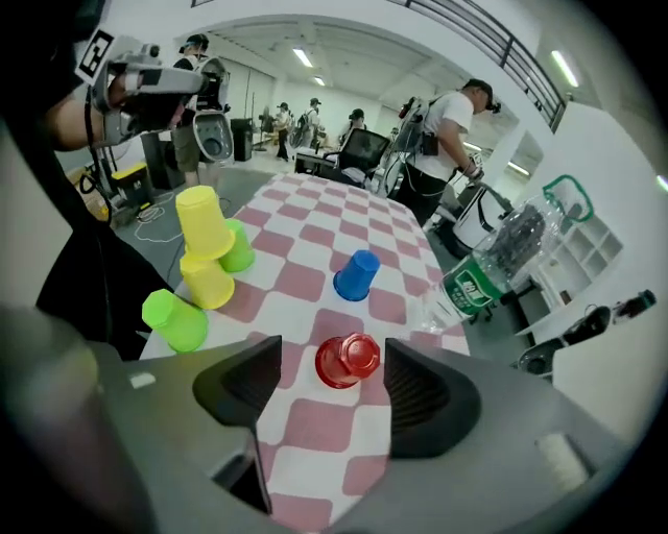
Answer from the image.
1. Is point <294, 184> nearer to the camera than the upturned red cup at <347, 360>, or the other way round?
The upturned red cup at <347, 360>.
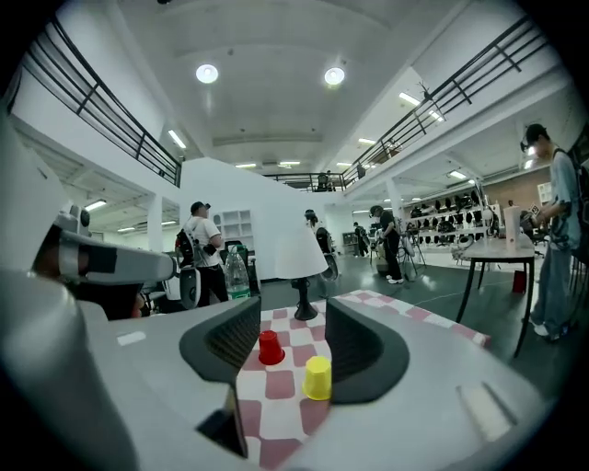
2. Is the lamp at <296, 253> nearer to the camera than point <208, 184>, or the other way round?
The lamp at <296, 253>.
